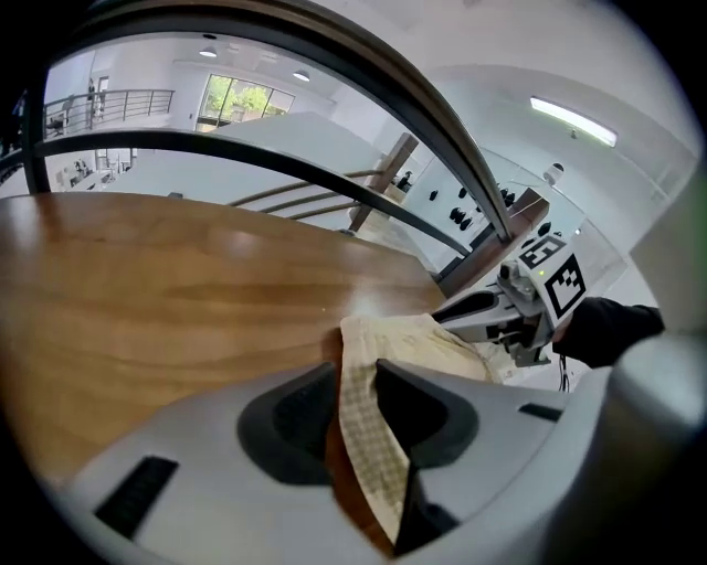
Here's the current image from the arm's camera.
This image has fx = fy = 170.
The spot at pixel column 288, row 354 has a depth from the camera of 13.4 cm.
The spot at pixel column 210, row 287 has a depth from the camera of 13.4 cm.
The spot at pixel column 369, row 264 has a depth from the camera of 29.3 cm.
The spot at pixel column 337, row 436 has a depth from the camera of 11.8 cm.
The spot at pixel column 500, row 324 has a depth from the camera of 14.0 cm.
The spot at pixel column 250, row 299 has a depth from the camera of 15.0 cm.
